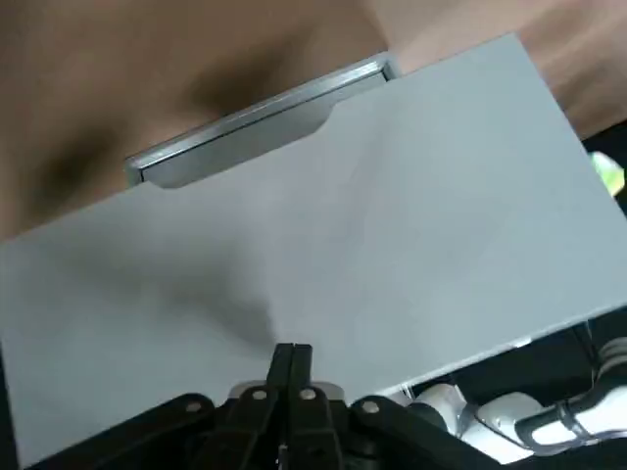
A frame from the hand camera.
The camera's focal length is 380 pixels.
Q1. Depth comparison between the surface at 18,128 and the surface at 546,206: which is farther? Tell me briefly.
A1. The surface at 18,128 sits farther back.

Q2. How far would I have to move to get from the surface at 546,206 to the surface at 572,214 in a straight line? Tell me briefly.
A2. That's roughly 1.2cm.

Q3. Depth ordering question: the surface at 154,143 in front of the surface at 218,276 relative to the camera? Answer yes or no.
A3. No.

Q4. Give me the direct distance from the surface at 72,59 to the surface at 18,128. Tell me briefly.
A4. Straight line: 10.2cm.

Q5. Measured from the camera, is the surface at 572,214 farther than the surface at 72,59? Answer yes or no.
A5. No.

Q6. Give an estimate of the distance between the surface at 171,327 and the surface at 154,143. Tell me briefly.
A6. It's about 32.3cm.

